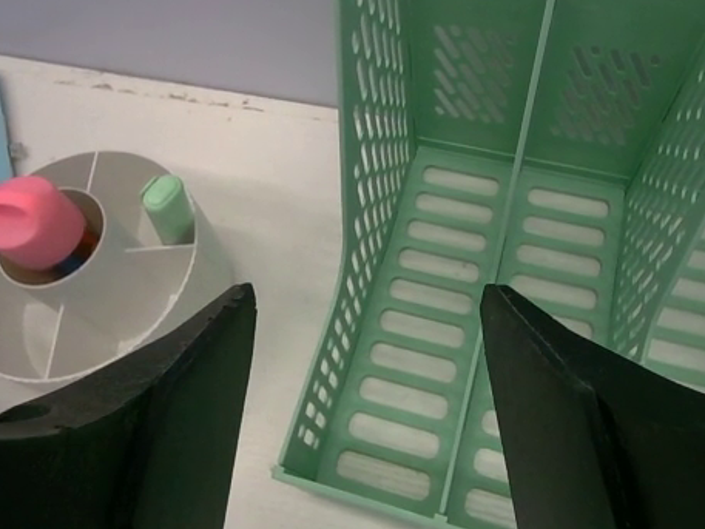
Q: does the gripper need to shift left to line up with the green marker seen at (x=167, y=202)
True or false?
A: True
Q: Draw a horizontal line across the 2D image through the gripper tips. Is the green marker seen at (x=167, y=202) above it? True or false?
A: True.
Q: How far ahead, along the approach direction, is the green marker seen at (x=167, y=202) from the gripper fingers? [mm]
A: Approximately 127 mm.
